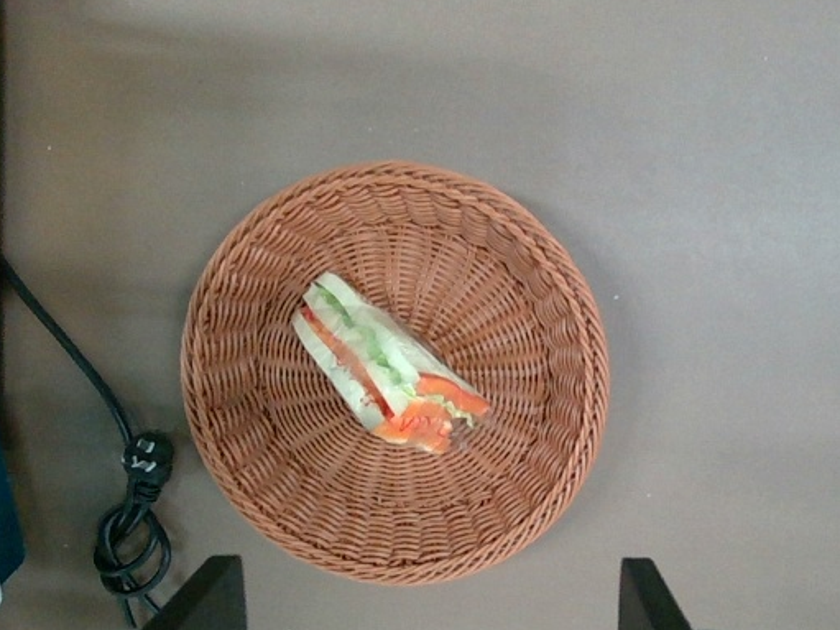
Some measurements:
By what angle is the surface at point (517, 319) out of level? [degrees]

5 degrees

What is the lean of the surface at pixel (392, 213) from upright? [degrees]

32 degrees

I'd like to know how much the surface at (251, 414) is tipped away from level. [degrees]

58 degrees

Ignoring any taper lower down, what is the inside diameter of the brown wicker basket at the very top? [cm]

27.5 centimeters

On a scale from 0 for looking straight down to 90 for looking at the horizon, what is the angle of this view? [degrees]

11 degrees

